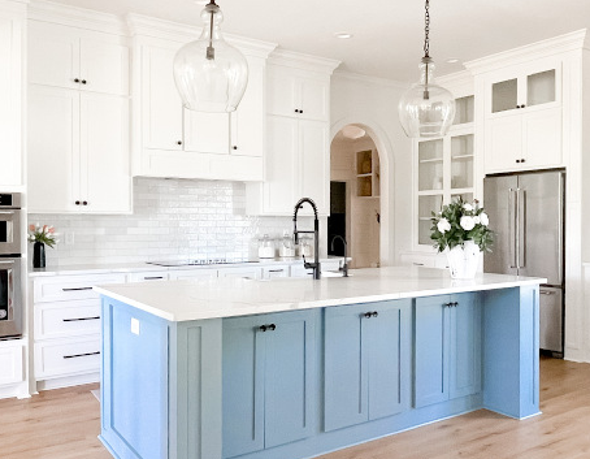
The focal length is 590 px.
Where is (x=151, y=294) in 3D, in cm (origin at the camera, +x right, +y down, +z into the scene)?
(-69, 31, 286)

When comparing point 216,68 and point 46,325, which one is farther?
point 46,325

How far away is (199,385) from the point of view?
2.44m

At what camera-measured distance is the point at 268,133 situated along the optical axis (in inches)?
226

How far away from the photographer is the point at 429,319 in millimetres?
3527

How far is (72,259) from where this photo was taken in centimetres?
495

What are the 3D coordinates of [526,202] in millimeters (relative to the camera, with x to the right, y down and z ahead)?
(2204, -260, 5553)

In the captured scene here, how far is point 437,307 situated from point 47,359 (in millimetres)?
2793

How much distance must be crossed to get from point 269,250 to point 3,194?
8.11 ft

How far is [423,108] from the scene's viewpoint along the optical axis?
12.2 ft

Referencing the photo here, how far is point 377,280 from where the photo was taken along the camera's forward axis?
361 cm

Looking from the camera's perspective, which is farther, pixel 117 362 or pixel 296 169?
pixel 296 169

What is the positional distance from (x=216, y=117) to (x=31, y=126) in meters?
1.50

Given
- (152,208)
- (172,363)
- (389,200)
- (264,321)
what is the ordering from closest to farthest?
(172,363)
(264,321)
(152,208)
(389,200)

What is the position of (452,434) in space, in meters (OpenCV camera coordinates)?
(0.92, 1.20, 3.43)

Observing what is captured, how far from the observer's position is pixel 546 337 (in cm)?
542

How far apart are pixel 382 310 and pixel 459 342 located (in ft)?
2.44

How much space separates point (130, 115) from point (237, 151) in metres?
0.98

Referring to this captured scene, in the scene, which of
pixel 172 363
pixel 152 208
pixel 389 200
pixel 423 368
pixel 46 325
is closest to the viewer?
pixel 172 363

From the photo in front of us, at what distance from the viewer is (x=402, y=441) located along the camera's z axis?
10.9 feet

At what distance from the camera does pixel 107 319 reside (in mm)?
3142

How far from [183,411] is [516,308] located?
7.36ft

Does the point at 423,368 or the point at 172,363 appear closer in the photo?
the point at 172,363
